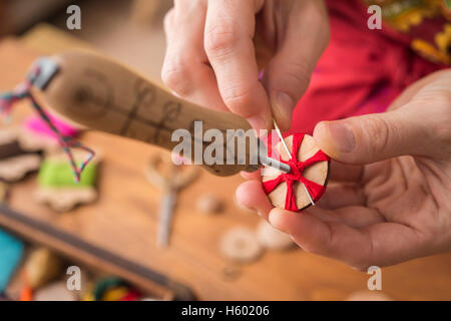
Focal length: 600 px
**Depth-wise, the wooden tool handle at pixel <128, 103> or the wooden disc at pixel <308, 173>: which comes first?
Options: the wooden tool handle | the wooden disc**
the wooden tool handle

**Depth-wise, the spot at <295, 225> or the spot at <396, 26>: which comes first?
Options: the spot at <396, 26> | the spot at <295, 225>**
the spot at <295, 225>

**Let me know the depth of the spot at <178, 265>.
Options: 66.7 cm | 19.9 cm | 44.6 cm | 29.8 cm**
44.6 cm

**So how far away from us is the spot at <263, 22> in this picture?
Options: 80.6 cm | 38.9 cm**
38.9 cm

